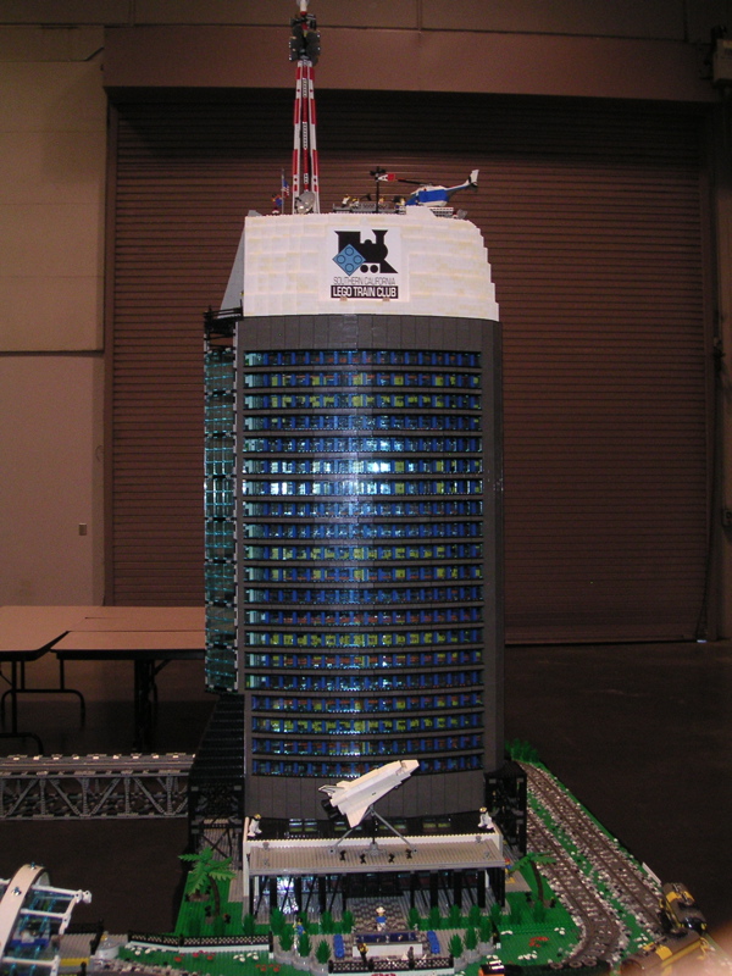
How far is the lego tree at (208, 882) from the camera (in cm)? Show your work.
Edges: (214, 852), (214, 919)
True span ≈ 13.1 cm
Apparent span = 919 − 852 = 67 px
Focal length ≈ 1070 px
Depth = focal length × true span / apparent span = 1070 × 13.1 / 67 = 209.2 cm
